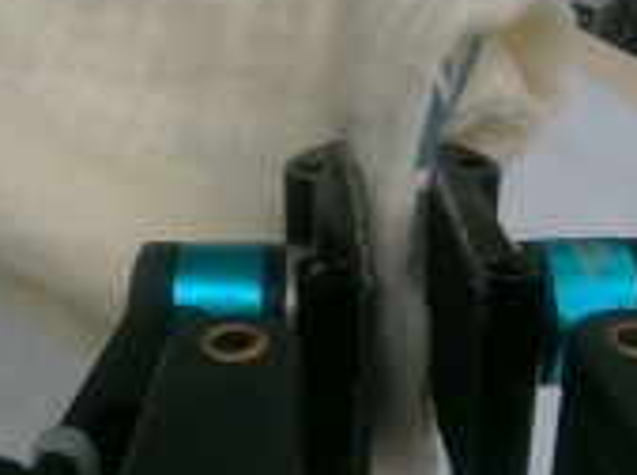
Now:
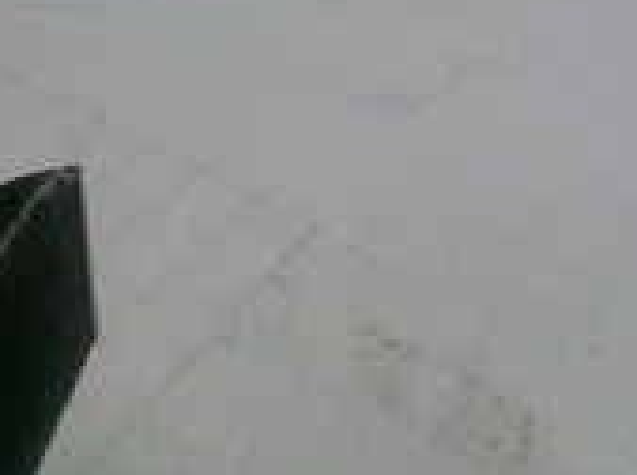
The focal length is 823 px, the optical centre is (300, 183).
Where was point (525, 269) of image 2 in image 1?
out of view
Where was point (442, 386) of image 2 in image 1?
out of view
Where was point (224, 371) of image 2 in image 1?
out of view
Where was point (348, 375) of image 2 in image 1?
out of view
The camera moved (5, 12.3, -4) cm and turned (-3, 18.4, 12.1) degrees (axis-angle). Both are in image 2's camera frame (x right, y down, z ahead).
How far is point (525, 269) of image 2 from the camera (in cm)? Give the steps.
Match in image 1: out of view, so can't triangulate
Estimated depth ≈ 21.8 cm
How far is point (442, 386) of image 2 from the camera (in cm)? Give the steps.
Match in image 1: out of view, so can't triangulate
Estimated depth ≈ 18.7 cm
